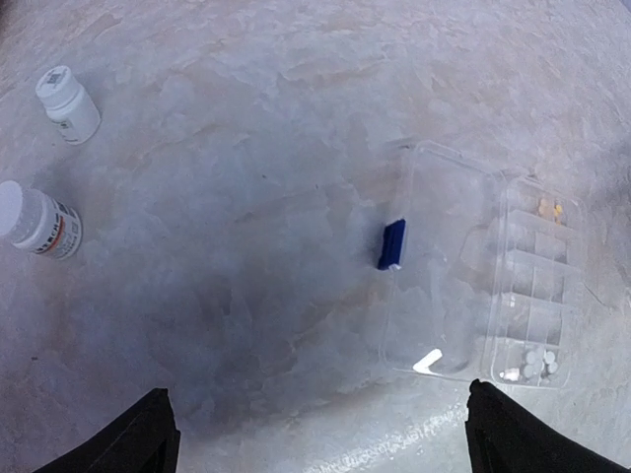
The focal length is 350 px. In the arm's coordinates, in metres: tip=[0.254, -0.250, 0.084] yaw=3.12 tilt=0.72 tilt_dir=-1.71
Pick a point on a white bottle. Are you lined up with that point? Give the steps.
White bottle: at (71, 108)
Going straight down, the gripper lands at: (304, 375)
Offset right in the image ≈ -0.142 m
Offset up in the image ≈ 0.144 m
Image right, in the arm's axes = (cos(yaw), sin(yaw)) = (cos(3.12), sin(3.12)) = (-1.000, 0.022)
Image up, in the arm's axes = (-sin(yaw), cos(yaw)) = (-0.022, -1.000)
Move = offset right · image right + offset up · image up = -0.142 · (-1.000, 0.022) + 0.144 · (-0.022, -1.000) = (0.139, -0.147) m
Target = tip + move = (0.254, -0.250) + (0.139, -0.147) = (0.393, -0.397) m
Length of the move = √(0.139² + (-0.147)²) = 0.202 m
Lined up (within 0.02 m)? 0.202 ≥ 0.02, so no
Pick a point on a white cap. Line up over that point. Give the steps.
White cap: at (57, 88)
Going straight down, the gripper lands at: (304, 375)
Offset right in the image ≈ -0.145 m
Offset up in the image ≈ 0.148 m
Image right, in the arm's axes = (cos(yaw), sin(yaw)) = (cos(3.12), sin(3.12)) = (-1.000, 0.022)
Image up, in the arm's axes = (-sin(yaw), cos(yaw)) = (-0.022, -1.000)
Move = offset right · image right + offset up · image up = -0.145 · (-1.000, 0.022) + 0.148 · (-0.022, -1.000) = (0.142, -0.151) m
Target = tip + move = (0.254, -0.250) + (0.142, -0.151) = (0.396, -0.401) m
Length of the move = √(0.142² + (-0.151)²) = 0.207 m
Lined up to begin with (within 0.02 m)? 0.207 ≥ 0.02, so no
